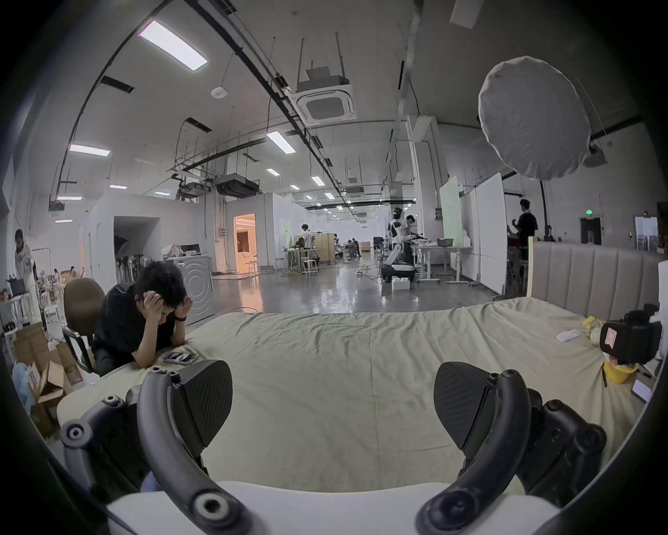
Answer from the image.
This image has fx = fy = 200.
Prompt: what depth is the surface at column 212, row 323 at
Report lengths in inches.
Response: 36.8 in

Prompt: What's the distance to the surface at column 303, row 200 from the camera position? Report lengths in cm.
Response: 795.1 cm

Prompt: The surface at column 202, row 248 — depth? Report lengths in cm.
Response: 654.8 cm

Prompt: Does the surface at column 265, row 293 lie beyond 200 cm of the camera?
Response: Yes

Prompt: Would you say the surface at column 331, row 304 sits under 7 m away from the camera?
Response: Yes

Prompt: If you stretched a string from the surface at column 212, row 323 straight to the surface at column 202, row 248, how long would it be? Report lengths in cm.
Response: 720.9 cm

